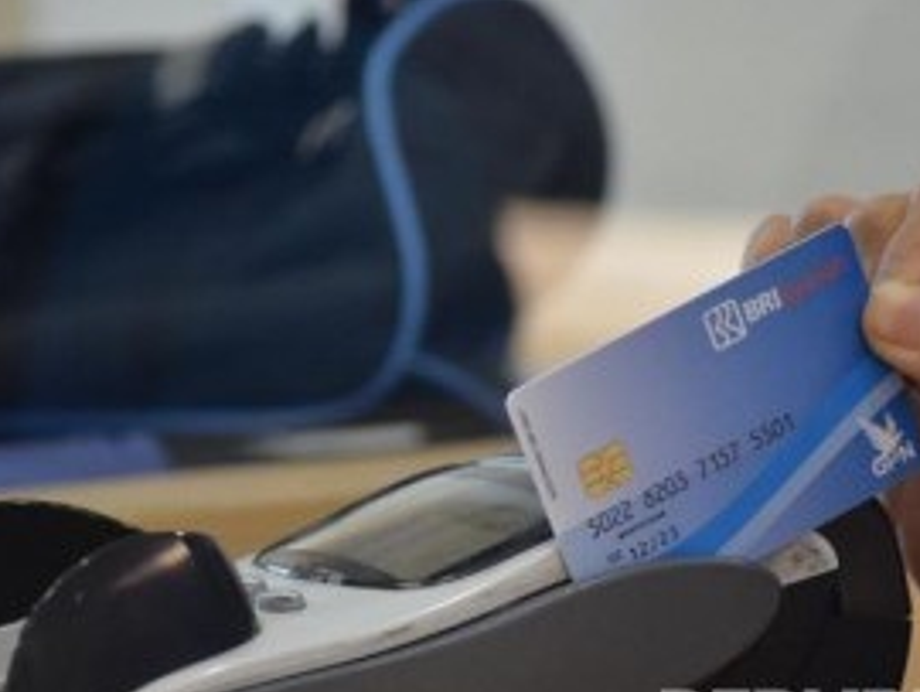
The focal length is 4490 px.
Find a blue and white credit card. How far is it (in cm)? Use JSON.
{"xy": [720, 420], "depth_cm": 102.0}
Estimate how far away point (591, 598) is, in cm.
100.7
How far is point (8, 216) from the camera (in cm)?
152.9
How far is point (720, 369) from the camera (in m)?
1.020
